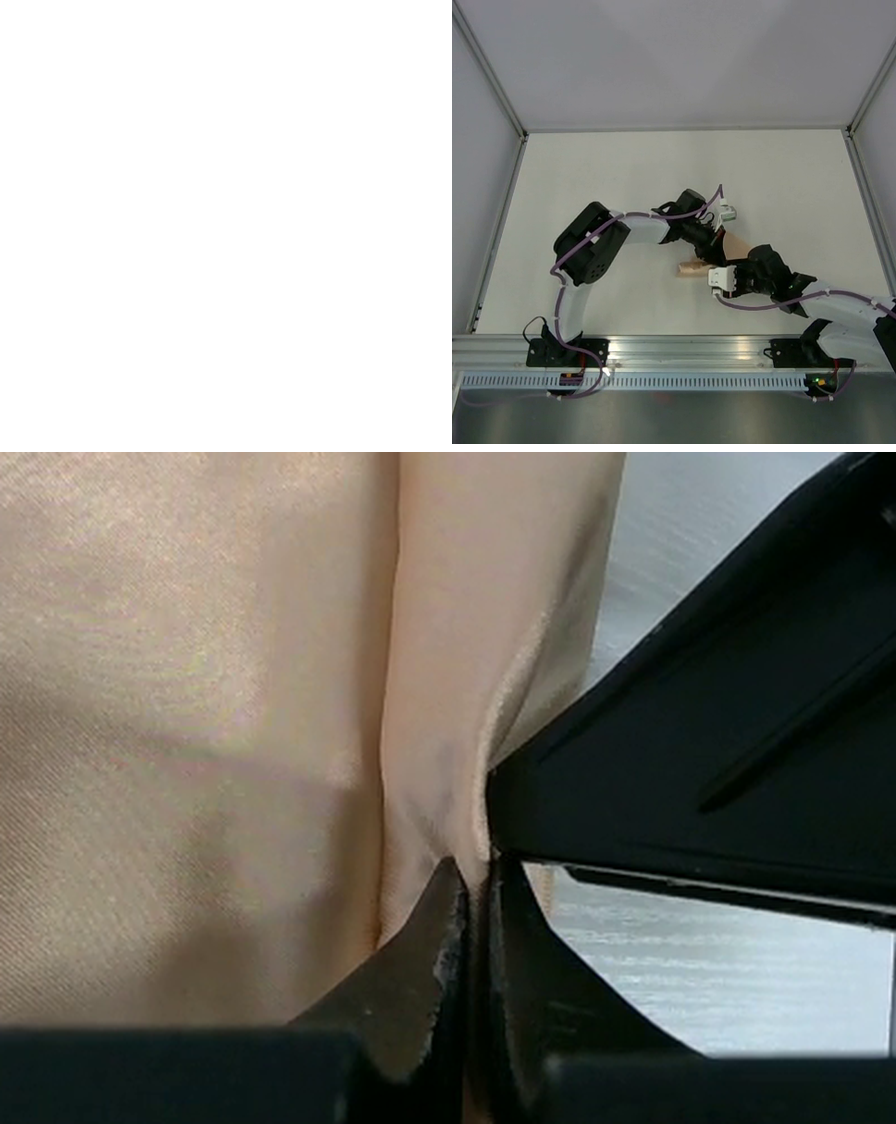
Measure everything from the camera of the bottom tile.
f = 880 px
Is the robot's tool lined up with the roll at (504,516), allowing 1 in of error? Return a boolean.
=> False
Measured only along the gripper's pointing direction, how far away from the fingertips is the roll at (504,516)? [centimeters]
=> Around 4.7 cm.
